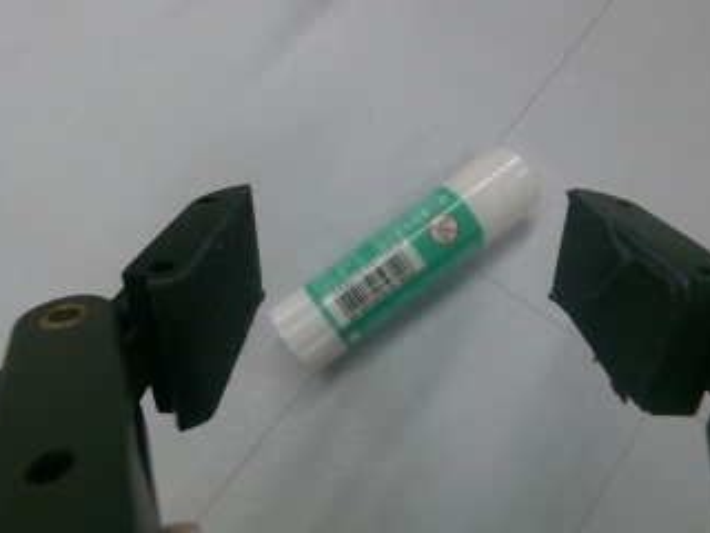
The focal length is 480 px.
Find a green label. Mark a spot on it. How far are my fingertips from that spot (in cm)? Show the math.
Where the fingertips would meet: at (398, 245), depth ≈ 10.8 cm
Green label: at (407, 254), depth ≈ 15.0 cm
Ahead = object depth − fingertip depth = 15.0 − 10.8 = 4.2 cm
Right of the fingertips ≈ 0.5 cm
Down from the fingertips ≈ 0.1 cm
Total distance = √(ahead² + right² + down²) = √(4.2² + 0.5² + 0.1²) = 4.2 cm
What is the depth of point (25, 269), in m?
0.188
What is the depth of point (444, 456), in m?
0.152
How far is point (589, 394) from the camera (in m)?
0.154
